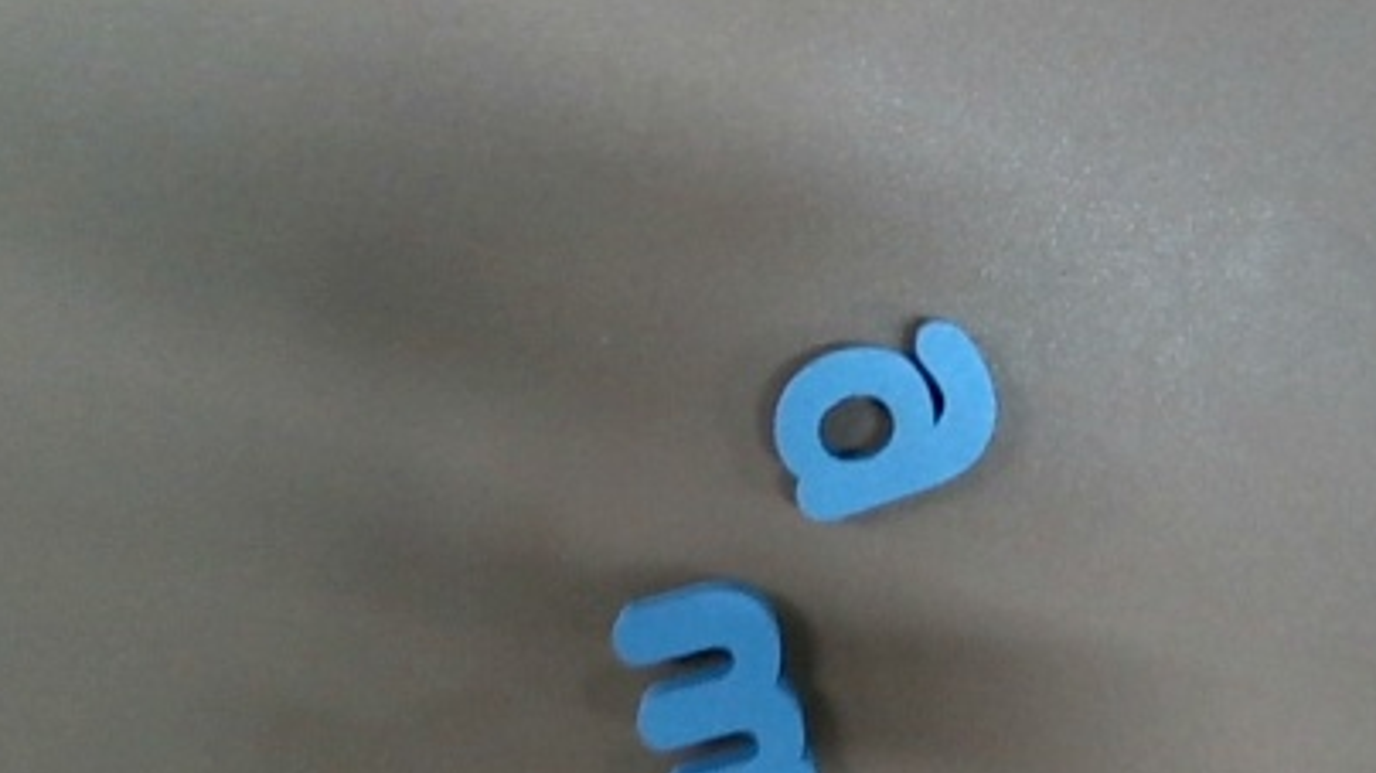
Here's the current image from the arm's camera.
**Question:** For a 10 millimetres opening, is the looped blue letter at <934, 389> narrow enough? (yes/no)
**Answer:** No

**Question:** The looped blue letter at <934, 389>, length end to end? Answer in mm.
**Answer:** 33

